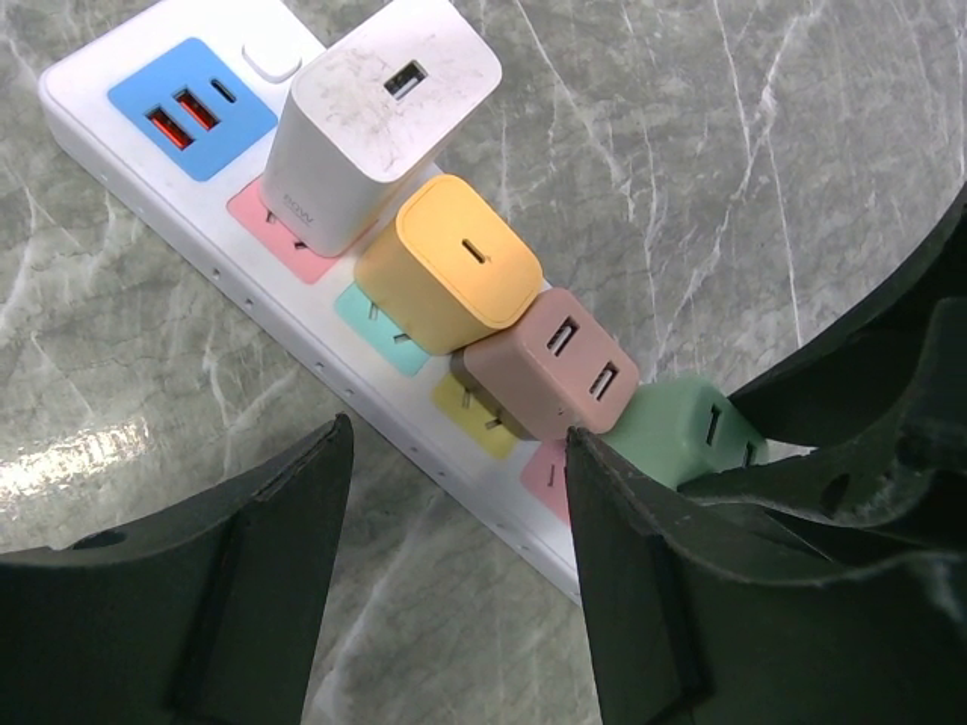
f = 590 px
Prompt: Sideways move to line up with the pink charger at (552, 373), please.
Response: Right by 1.0 inches

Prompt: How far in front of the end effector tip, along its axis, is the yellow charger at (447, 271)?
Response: Around 1.4 inches

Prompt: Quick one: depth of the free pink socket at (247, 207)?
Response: Around 6.9 inches

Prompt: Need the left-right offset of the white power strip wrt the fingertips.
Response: Right by 0.6 inches

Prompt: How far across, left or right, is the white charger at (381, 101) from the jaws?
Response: Left by 0.7 inches

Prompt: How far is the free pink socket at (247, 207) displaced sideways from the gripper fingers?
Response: Left by 2.5 inches

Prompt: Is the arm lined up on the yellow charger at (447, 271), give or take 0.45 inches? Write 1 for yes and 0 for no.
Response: 0

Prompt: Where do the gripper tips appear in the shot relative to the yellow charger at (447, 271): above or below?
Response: Below

